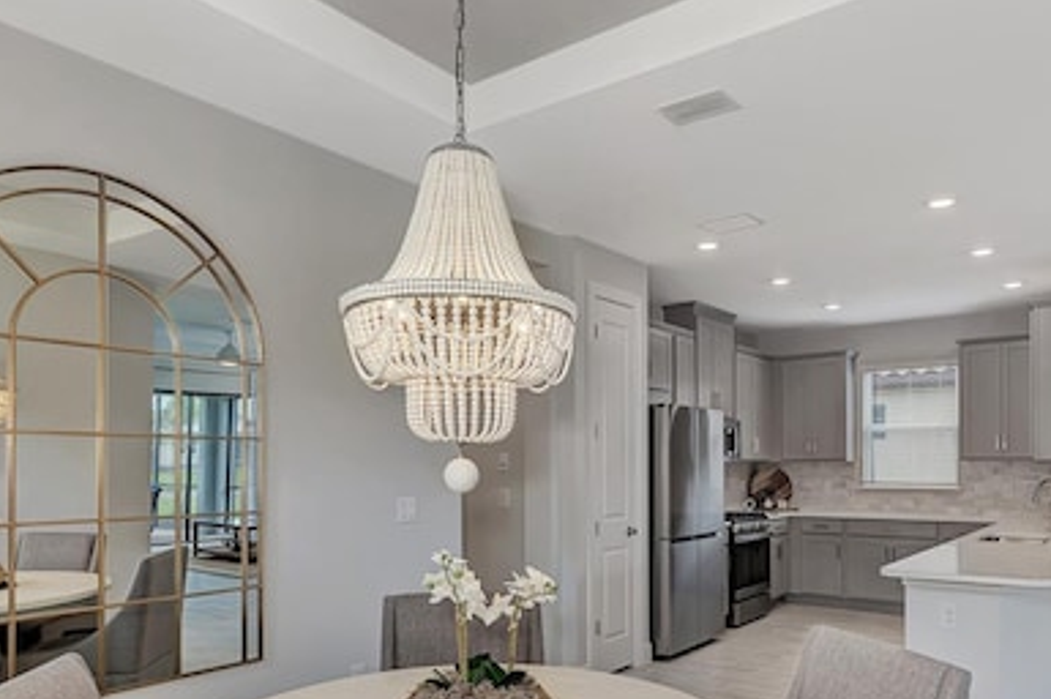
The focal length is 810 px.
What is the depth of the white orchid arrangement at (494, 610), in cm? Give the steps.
Endpoints: (423, 588), (556, 588)
True span: about 28.3 cm
Apparent span = 556 - 423 = 133 px
Distance = focal length * true span / apparent span = 810 * 28.3 / 133 = 172.4 cm
